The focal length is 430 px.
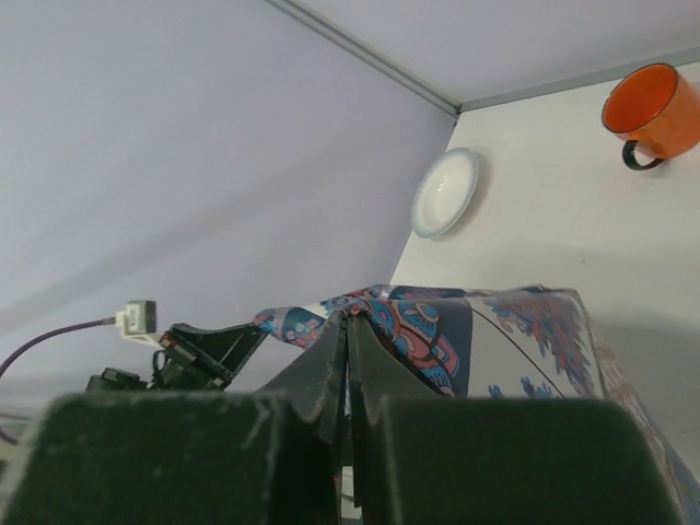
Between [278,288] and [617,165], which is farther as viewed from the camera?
[278,288]

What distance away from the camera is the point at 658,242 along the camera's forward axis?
20.26 inches

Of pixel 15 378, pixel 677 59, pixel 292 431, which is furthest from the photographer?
pixel 15 378

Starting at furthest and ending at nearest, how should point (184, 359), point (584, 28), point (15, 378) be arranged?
point (15, 378), point (584, 28), point (184, 359)

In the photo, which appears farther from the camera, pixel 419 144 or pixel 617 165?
pixel 419 144

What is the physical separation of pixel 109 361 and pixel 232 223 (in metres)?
0.397

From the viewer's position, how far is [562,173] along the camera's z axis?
686mm

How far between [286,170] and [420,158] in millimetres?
352

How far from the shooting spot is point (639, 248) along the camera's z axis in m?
0.532

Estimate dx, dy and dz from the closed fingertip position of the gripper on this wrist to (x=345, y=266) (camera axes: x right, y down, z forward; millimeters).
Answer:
(-15, -16, 928)

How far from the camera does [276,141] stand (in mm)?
953

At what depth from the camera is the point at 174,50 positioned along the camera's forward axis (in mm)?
840

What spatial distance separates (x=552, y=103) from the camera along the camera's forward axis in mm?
765

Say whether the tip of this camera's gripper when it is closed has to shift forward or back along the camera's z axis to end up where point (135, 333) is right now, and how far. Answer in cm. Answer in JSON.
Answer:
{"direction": "forward", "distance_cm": 36.6}

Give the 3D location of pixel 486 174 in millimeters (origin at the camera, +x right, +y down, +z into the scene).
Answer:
(273, -185, 862)

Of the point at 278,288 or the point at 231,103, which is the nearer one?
the point at 231,103

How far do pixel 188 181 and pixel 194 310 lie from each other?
0.286 metres

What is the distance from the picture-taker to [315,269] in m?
1.051

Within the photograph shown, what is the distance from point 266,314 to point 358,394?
50.4cm

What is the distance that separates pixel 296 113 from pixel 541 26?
517 mm

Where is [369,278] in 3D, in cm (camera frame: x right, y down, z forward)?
(4.5, 3.3, 110.8)

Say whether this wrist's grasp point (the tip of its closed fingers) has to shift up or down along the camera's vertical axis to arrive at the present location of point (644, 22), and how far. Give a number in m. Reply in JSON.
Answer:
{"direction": "up", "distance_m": 0.343}

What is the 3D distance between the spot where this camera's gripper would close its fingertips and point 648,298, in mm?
501

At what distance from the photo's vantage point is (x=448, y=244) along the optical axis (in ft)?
2.922

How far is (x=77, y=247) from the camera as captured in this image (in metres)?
0.845

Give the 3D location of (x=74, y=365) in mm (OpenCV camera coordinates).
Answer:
(-583, 211, 887)

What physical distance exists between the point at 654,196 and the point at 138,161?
88.7 centimetres
